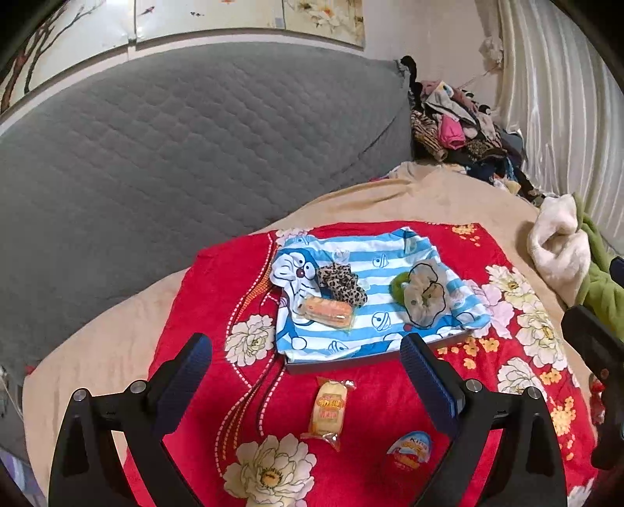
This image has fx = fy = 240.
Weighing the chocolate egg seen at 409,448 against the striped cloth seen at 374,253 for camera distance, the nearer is the chocolate egg.
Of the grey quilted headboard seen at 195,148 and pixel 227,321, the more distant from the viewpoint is the grey quilted headboard seen at 195,148.
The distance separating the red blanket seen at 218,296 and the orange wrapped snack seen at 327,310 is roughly 220 millimeters.
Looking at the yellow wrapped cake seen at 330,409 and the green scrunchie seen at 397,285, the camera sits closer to the yellow wrapped cake.
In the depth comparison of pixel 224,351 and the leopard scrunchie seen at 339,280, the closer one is pixel 224,351.
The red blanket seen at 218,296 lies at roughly 450 millimeters from the camera.
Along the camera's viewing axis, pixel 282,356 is 359 millimeters out.
